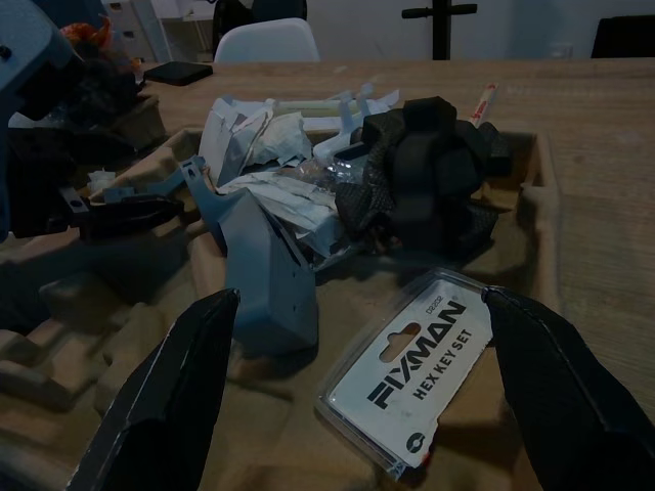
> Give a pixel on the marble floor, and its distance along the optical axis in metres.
no marble floor visible
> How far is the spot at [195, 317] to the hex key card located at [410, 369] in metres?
0.12
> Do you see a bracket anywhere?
yep
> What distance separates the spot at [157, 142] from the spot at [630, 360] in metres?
0.52
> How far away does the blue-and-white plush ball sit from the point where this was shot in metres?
not in frame
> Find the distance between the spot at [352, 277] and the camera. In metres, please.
0.24
